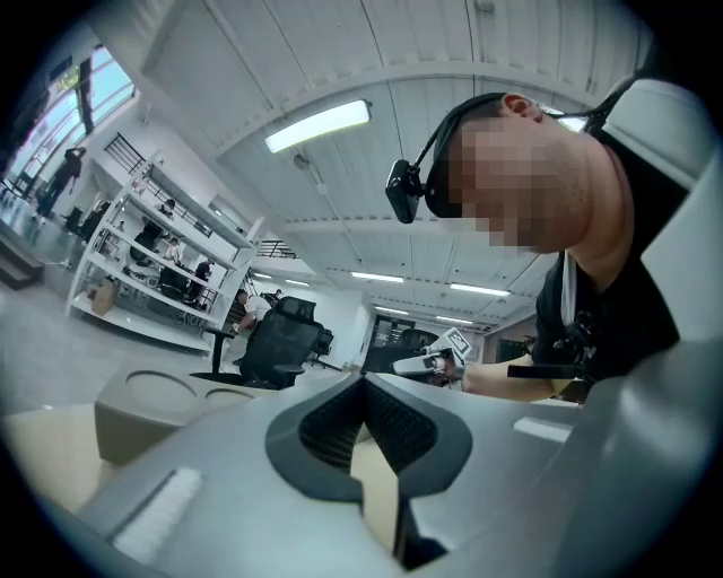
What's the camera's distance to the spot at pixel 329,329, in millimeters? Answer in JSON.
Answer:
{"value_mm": 5404}
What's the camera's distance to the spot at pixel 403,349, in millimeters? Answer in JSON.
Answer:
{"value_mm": 1149}
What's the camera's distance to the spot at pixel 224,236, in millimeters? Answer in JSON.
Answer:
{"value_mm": 2272}
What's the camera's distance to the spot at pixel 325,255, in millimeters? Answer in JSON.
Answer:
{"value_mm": 4376}
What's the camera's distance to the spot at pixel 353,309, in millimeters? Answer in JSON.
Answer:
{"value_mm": 5439}
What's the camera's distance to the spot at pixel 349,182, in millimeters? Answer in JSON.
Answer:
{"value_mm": 2128}
